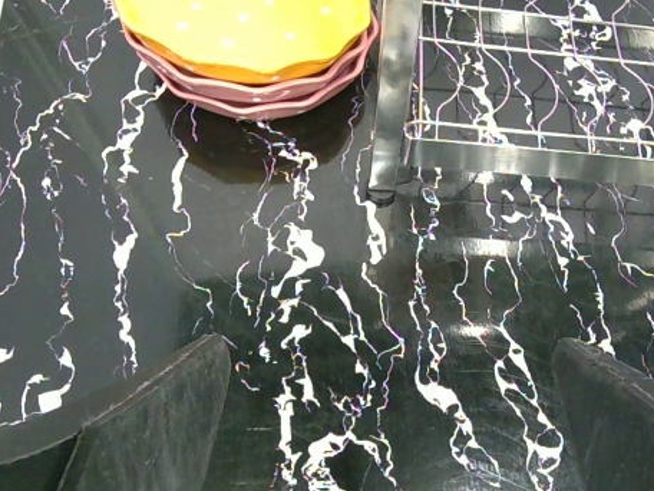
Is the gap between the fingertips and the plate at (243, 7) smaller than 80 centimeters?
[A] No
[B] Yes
B

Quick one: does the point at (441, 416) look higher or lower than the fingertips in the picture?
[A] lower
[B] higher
A

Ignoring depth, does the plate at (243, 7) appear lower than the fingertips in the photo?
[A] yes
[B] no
B

